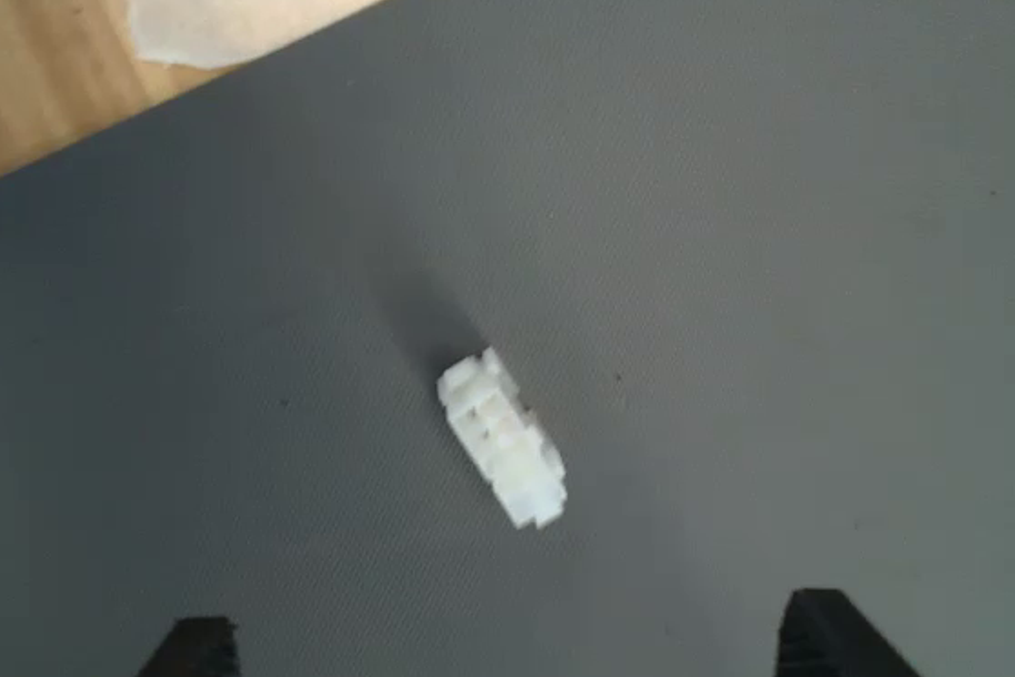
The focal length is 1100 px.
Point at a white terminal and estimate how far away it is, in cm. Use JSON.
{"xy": [501, 441], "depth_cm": 19.1}
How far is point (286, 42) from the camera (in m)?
0.186
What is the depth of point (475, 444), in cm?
19.0
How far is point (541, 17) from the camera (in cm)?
18.4
